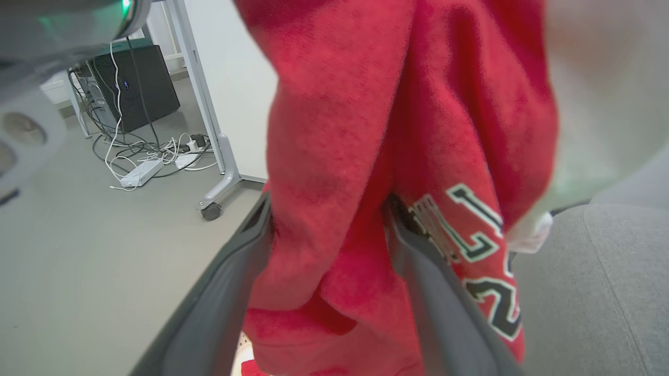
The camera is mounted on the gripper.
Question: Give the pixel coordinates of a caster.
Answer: (211,211)

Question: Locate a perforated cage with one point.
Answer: No perforated cage in this image

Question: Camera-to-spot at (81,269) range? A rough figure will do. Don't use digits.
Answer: Seventy-two centimetres

